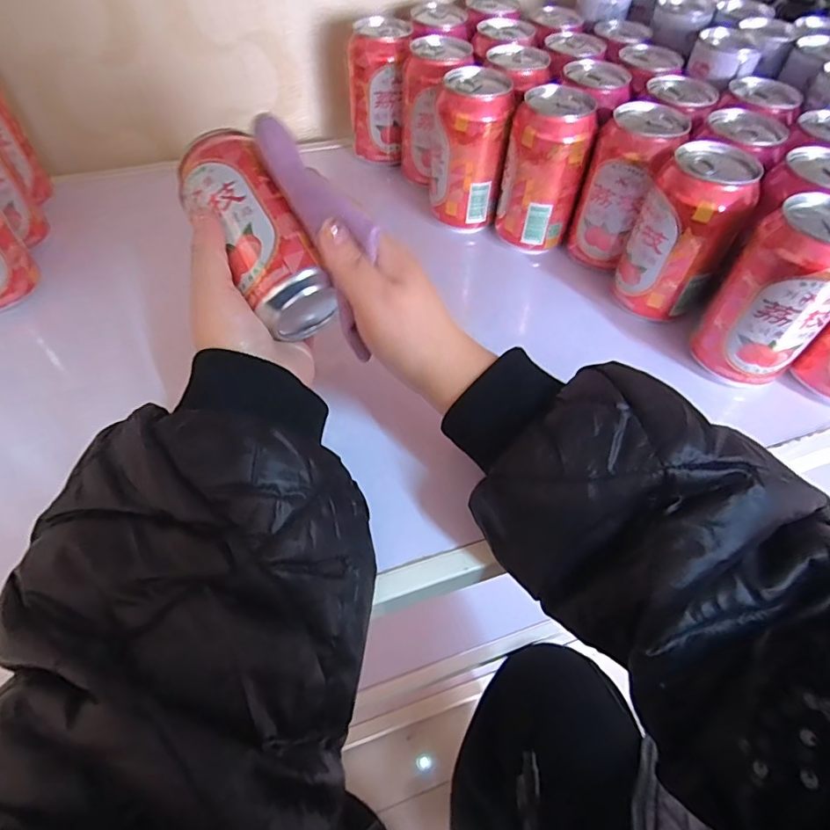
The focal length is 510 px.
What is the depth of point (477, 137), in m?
0.404
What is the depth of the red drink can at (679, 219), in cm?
36.6
